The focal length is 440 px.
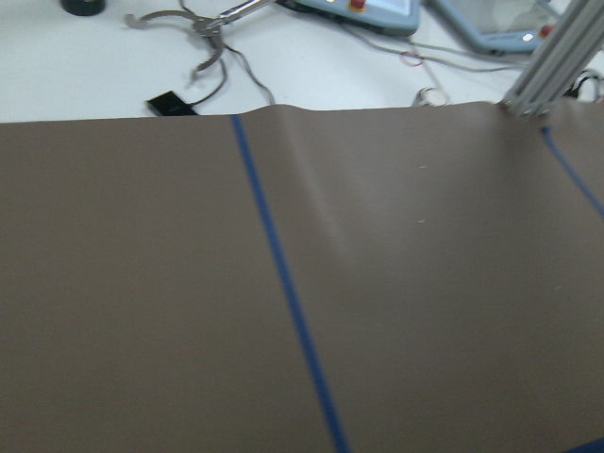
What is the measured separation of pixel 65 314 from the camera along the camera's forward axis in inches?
13.74

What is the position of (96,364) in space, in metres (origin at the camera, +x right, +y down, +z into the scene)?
(-0.156, 0.103, 0.332)

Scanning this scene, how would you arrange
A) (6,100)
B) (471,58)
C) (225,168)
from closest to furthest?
(225,168)
(6,100)
(471,58)

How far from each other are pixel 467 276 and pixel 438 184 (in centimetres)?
10.7

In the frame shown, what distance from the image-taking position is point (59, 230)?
1.267 feet

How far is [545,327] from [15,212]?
0.482 m

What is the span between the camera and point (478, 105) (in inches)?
21.22

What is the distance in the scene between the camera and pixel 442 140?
499 mm

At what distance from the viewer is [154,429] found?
0.313 meters

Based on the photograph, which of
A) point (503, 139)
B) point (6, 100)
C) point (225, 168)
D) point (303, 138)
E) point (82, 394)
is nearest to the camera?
point (82, 394)

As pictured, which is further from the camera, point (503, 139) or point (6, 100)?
point (6, 100)

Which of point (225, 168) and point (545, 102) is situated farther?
point (545, 102)

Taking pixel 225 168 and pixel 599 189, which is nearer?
pixel 225 168

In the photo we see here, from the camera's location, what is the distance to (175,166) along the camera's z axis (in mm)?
438

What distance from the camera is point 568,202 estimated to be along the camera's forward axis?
47.0 centimetres

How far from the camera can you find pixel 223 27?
72.9cm

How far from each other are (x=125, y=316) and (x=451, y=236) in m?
0.305

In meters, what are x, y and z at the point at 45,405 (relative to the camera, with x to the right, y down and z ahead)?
(-0.184, 0.127, 0.314)

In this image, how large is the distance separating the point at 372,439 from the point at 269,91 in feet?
1.657

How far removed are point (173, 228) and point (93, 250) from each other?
0.225 feet

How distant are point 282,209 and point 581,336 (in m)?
0.292

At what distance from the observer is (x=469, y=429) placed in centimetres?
33.5

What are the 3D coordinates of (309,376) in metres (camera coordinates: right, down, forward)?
(0.006, 0.116, 0.344)
